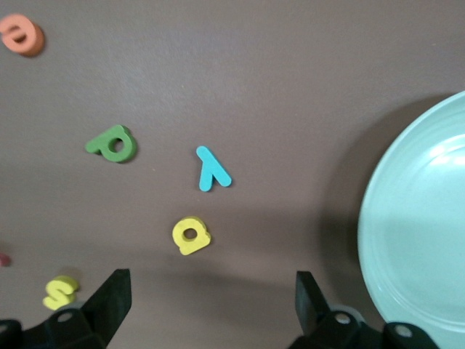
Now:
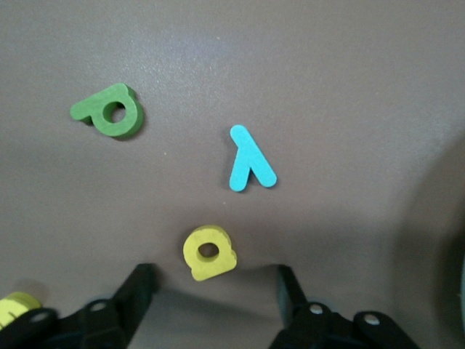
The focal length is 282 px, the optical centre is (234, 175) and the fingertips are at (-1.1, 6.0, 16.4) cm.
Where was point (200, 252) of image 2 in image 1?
[184, 235]
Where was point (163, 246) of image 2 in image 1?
[159, 233]
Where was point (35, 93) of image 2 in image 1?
[59, 136]
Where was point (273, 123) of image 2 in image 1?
[226, 142]
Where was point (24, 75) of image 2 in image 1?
[50, 124]
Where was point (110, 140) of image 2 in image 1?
[114, 164]
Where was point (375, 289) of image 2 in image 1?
[308, 250]
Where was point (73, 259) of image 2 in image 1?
[97, 249]
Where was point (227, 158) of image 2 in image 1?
[197, 169]
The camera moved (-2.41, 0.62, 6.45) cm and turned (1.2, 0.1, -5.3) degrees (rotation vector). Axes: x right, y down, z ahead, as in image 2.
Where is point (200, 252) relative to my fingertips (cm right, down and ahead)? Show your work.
Match in image 1: (184, 235)
Lens distortion: small
Without the rotation = (184, 235) rotated by (-1.2, -0.1, 5.3) degrees = (178, 236)
Parallax in x = 178 - 200 = -22 px
Pixels from centre = 178 - 234 = -56 px
Depth = (focal length * move right - pixels from centre * move ahead) / parallax = (282 * (-2.41) - (-56) * 6.45) / (-22) = (-679.62 - (-361.2)) / (-22) = -318.42 / (-22) = 14.5 cm
Right of the camera = (x - centre x) * depth / focal length = (200 - 234) * 14.5 / 282 = -1.7 cm
Down from the camera = (y - centre y) * depth / focal length = (252 - 175) * 14.5 / 282 = 4.0 cm
From the fingertips = (right, down, depth) - fingertips = (-1.7, 4.0, 14.5) - (-1.1, 6.0, 16.4) = (-0.6, -2.0, -1.9) cm
Between the fingers? no
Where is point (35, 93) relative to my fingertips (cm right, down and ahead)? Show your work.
Match in image 1: (59, 136)
Lens distortion: small
Without the rotation = (59, 136) rotated by (-1.2, -0.1, 5.3) degrees = (63, 126)
Parallax in y = 126 - 93 = 33 px
Pixels from centre = 126 - 175 = -49 px
Depth = (focal length * move down - pixels from centre * move ahead) / parallax = (282 * 0.62 - (-49) * 6.45) / 33 = (174.84 - (-316.05)) / 33 = 490.89 / 33 = 14.9 cm
Right of the camera ≈ -10.7 cm
Down from the camera ≈ -4.4 cm
From the fingertips = (right, down, depth) - fingertips = (-10.7, -4.4, 14.9) - (-1.1, 6.0, 16.4) = (-9.6, -10.4, -1.5) cm
Between the fingers? no
